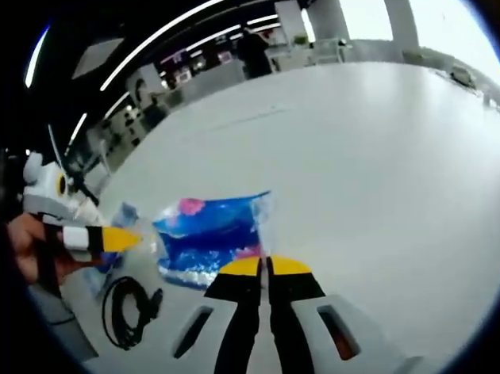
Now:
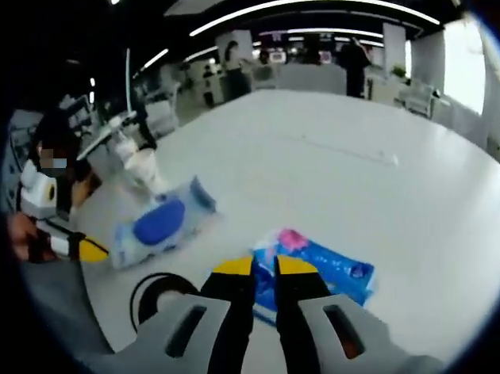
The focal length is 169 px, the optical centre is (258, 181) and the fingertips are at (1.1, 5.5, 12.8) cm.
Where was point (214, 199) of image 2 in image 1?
[135, 207]
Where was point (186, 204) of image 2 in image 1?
[122, 224]
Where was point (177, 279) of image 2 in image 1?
[130, 281]
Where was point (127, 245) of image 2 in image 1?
[93, 279]
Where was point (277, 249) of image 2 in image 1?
[180, 218]
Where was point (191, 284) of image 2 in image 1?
[139, 283]
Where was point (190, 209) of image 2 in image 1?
[125, 226]
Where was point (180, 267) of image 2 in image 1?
[129, 271]
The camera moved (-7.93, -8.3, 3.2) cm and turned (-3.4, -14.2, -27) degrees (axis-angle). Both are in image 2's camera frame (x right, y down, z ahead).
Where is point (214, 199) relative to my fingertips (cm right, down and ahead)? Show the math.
Same point in image 1: (135, 207)
Lens distortion: too large to triangulate
Estimated depth ≈ 23.3 cm
Right of the camera ≈ -6.3 cm
Down from the camera ≈ 2.6 cm
Offset = (right, down, depth) − fingertips = (-6.3, 2.6, 23.3) − (1.1, 5.5, 12.8) = (-7.4, -2.9, 10.5) cm
Between the fingers? no
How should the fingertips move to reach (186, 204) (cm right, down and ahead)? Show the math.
Same point in image 1: (122, 224)
Lens distortion: too large to triangulate
Estimated depth ≈ 26.0 cm
Right of the camera ≈ -11.9 cm
Down from the camera ≈ 3.9 cm
Offset = (right, down, depth) − fingertips = (-11.9, 3.9, 26.0) − (1.1, 5.5, 12.8) = (-13.0, -1.6, 13.2) cm
Between the fingers? no
